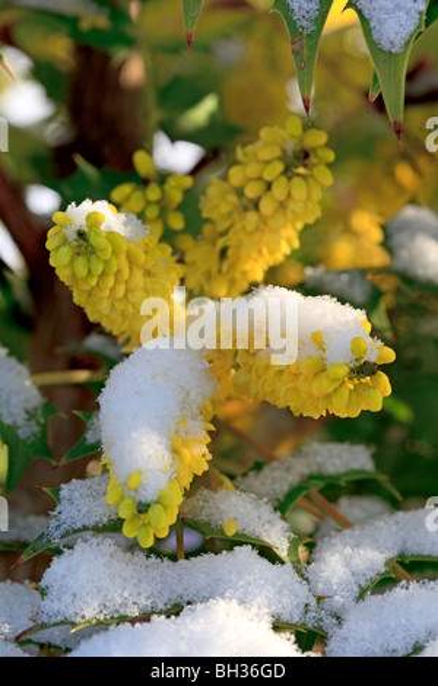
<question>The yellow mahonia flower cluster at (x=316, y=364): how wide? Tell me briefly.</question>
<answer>About 0.045 metres.</answer>
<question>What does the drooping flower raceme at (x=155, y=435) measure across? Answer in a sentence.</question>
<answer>That'd be about 0.039 metres.</answer>
